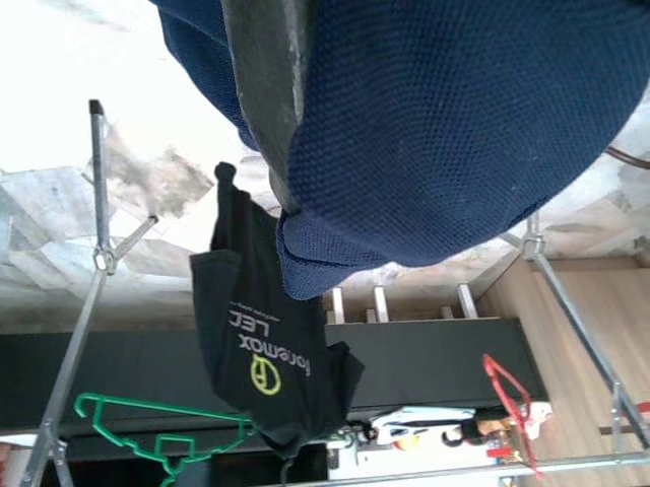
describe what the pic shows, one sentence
An upside-down-looking view of laundry on a metal drying rack, with a blue textured fabric close to the camera, a black printed shirt, green and red hangers, a marble-look floor and dark furniture behind.
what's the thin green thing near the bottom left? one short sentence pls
It's a green clothes hanger.
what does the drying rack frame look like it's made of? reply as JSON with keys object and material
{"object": "drying rack frame", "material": "metal"}
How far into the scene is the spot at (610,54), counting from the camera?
7.6 cm
